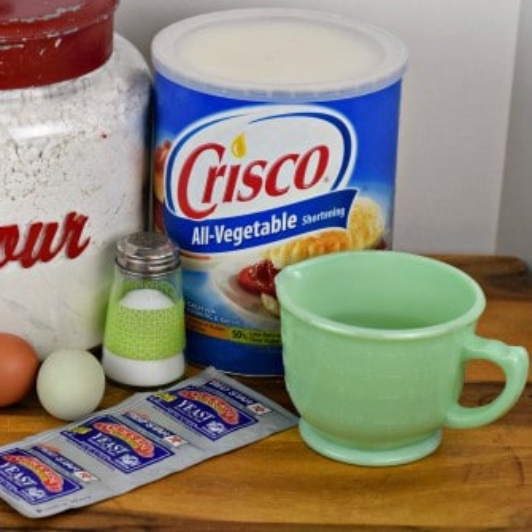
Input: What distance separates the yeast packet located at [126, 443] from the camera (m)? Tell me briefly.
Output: The distance between the lens and the yeast packet located at [126, 443] is 1.31 metres.
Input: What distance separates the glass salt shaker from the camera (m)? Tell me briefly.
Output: The distance between the lens and the glass salt shaker is 1.36 metres.
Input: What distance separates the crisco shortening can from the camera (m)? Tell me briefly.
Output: The distance between the lens and the crisco shortening can is 1.33 metres.
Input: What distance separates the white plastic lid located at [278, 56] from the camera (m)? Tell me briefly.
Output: The distance between the lens and the white plastic lid located at [278, 56] is 1.38 metres.
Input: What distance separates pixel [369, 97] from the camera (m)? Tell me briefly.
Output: The distance between the lens and pixel [369, 97] is 1.33 metres.
